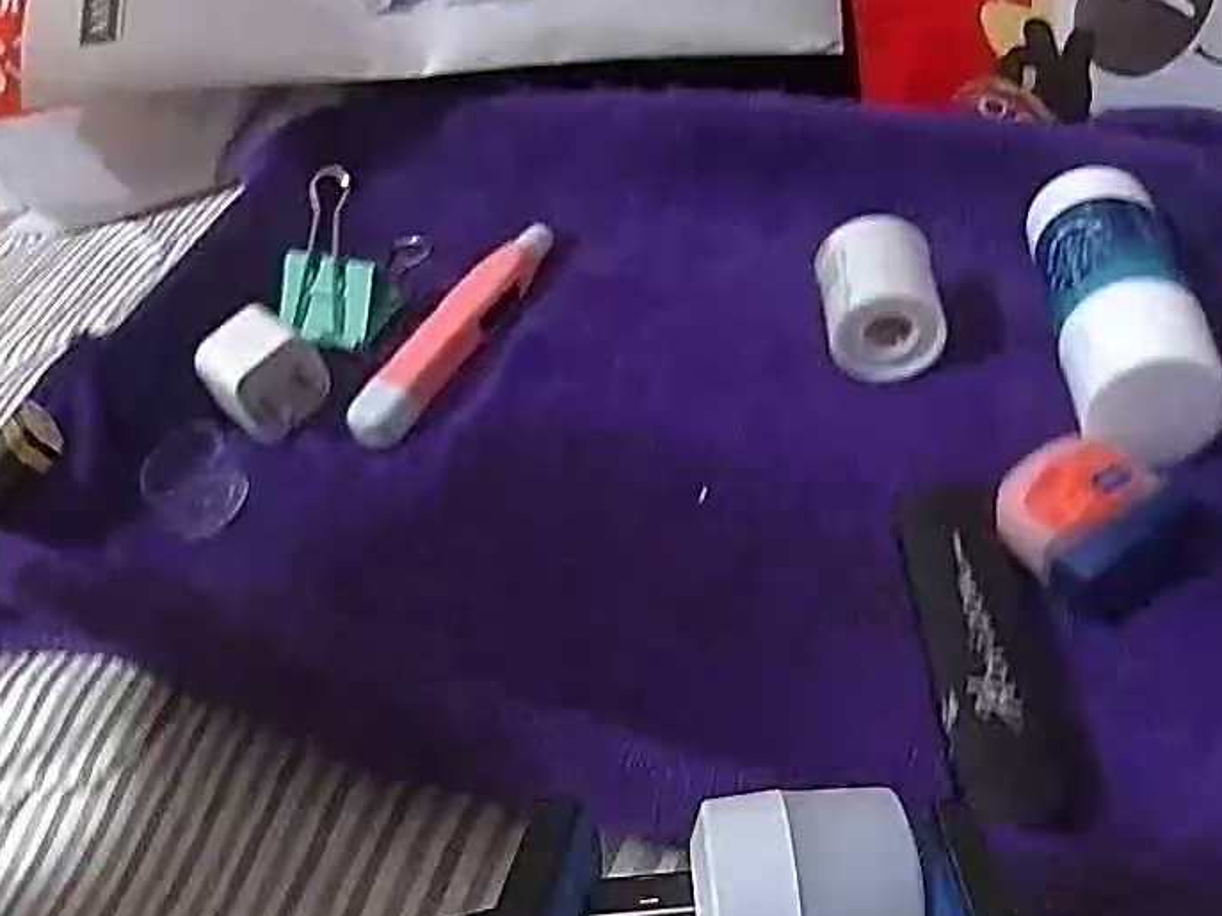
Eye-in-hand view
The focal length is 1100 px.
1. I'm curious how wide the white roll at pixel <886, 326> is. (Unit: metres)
My estimate is 0.03 meters.
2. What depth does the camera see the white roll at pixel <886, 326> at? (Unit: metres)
Approximately 0.26 meters.
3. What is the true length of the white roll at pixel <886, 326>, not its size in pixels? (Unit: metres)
Estimated 0.04 meters.
